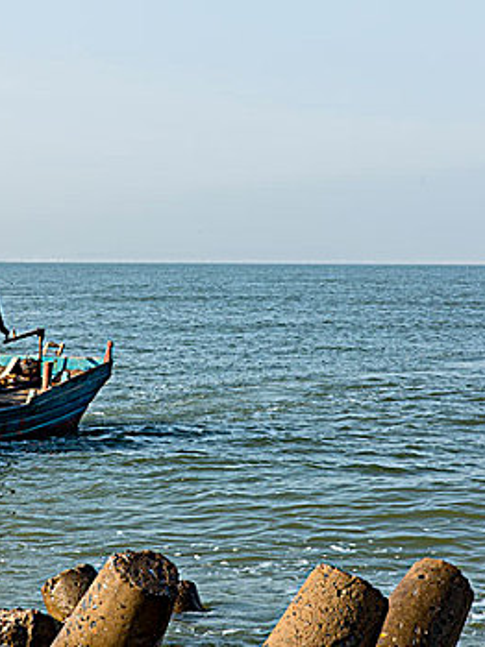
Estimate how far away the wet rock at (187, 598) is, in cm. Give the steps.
Edges: (187, 579), (187, 612)
True span ≈ 29.6 cm
Span in pixels = 612 − 579 = 33 px
Focal length ≈ 1010 px
Depth = focal length × true span / span in pixels = 1010 × 29.6 / 33 = 905.9 cm
